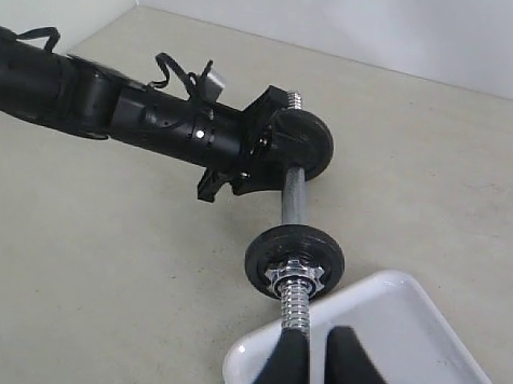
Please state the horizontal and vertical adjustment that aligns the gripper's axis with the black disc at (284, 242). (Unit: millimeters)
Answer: 26 mm to the left / 101 mm down.
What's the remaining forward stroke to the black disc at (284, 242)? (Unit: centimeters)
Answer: Around 31.7 cm.
